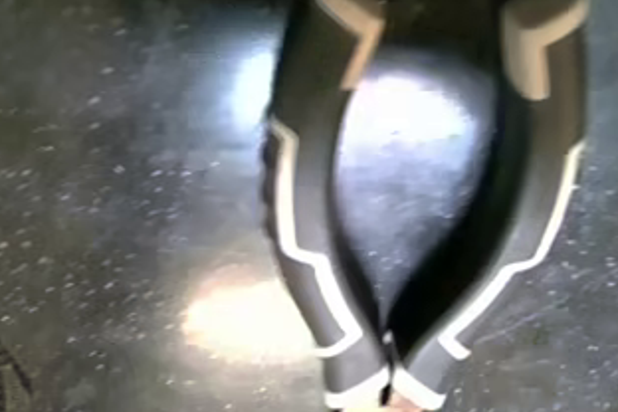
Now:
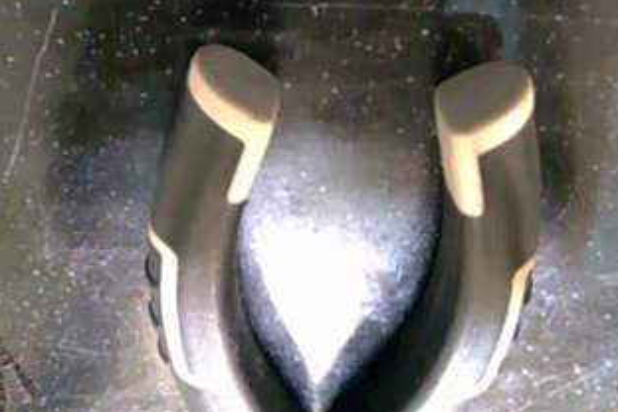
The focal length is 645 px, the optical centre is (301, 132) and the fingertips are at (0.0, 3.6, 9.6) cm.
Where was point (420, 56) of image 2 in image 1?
out of view
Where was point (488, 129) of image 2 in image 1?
[553, 24]
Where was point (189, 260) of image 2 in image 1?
[307, 140]
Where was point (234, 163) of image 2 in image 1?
[351, 54]
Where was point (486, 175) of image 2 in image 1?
[551, 62]
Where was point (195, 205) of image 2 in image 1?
[316, 90]
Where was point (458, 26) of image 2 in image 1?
out of view
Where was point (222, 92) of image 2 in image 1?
out of view
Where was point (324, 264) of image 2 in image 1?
[399, 165]
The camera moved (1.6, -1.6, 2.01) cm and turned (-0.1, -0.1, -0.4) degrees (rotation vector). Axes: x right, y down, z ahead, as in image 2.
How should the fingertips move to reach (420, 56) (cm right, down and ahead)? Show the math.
Match in image 1: out of view, so can't triangulate
Depth ≈ 8.9 cm
Right of the camera = (x - centre x) × depth / focal length = (420 - 301) × 8.9 / 645 = 1.6 cm
Down from the camera = (y - centre y) × depth / focal length = (56 - 132) × 8.9 / 645 = -1.0 cm
Offset = (right, down, depth) - fingertips = (1.6, -1.0, 8.9) - (0.0, 3.6, 9.6) = (1.6, -4.6, -0.7) cm
Is that point where the fingertips would close? no
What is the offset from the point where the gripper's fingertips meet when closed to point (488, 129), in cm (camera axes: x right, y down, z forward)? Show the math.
Match in image 1: (553, 24)
Lens distortion: small
With the camera's turn undone = (553, 24) rotated by (0.1, 0.1, 0.4) degrees = (555, 25)
Disparity in y = 25 - 129 = -104 px
Pixels from centre = 25 - 132 = -107 px
Depth = (focal length × move down - pixels from centre × move ahead) / disparity = (645 × (-1.6) - (-107) × 2.01) / (-104) = (-1032 - (-215.07)) / (-104) = -816.93 / (-104) = 7.9 cm
Right of the camera = (x - centre x) × depth / focal length = (488 - 301) × 7.9 / 645 = 2.3 cm
Down from the camera = (y - centre y) × depth / focal length = (129 - 132) × 7.9 / 645 = 0.0 cm
Offset = (right, down, depth) - fingertips = (2.3, 0.0, 7.9) - (0.0, 3.6, 9.6) = (2.3, -3.6, -1.7) cm
Is that point where the fingertips would close? no
